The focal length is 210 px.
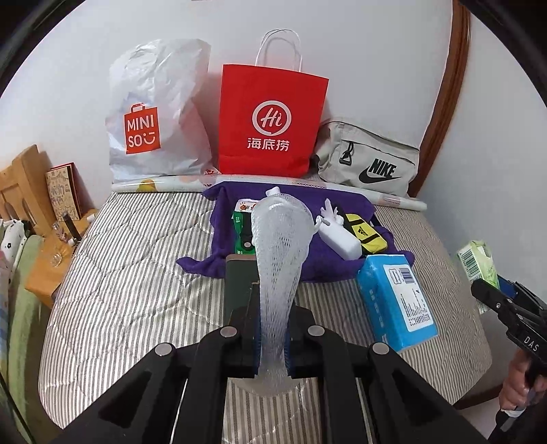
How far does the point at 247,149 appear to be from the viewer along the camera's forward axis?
0.456 meters

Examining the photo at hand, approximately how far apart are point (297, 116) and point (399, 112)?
0.411 metres

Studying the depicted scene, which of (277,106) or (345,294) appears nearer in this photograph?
(345,294)

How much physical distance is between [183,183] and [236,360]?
1.360 feet

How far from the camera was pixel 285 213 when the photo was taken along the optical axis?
0.112 meters

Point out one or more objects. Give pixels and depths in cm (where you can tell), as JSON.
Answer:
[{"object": "white foam net sleeve", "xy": [279, 259]}, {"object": "blue tissue block", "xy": [396, 301], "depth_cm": 24.7}, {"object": "bed", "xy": [136, 273], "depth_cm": 28.0}]

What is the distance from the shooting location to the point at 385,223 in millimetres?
474

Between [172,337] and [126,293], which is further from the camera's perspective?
[126,293]

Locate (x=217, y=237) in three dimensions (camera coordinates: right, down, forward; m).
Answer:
(-0.078, 0.001, 0.308)

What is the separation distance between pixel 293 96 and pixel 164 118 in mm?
267

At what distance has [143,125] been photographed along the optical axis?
31.3 cm

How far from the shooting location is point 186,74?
29.0cm

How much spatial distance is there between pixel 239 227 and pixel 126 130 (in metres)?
0.320

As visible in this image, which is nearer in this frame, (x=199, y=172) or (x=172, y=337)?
(x=172, y=337)

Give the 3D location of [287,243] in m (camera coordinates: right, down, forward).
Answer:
(0.009, 0.003, 0.103)

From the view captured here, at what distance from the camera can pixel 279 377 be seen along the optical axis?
97mm

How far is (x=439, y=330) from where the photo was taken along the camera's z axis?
0.274 metres

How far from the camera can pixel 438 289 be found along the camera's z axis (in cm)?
34.4
